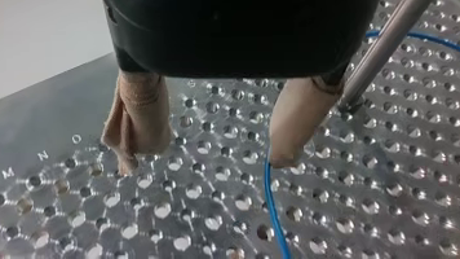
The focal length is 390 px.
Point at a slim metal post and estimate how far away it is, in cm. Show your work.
Pixel: (396, 22)
Opposite edges: (390, 17), (409, 31)
Size in pixels = √((409 - 390)² + (31 - 17)²) = 24 px
Real size ≈ 1.1 cm
Depth = focal length × real size / size in pixels = 390 × 1.1 / 24 = 17.9 cm
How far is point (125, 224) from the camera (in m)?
0.210
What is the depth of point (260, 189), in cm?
22.5
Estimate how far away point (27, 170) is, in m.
0.221
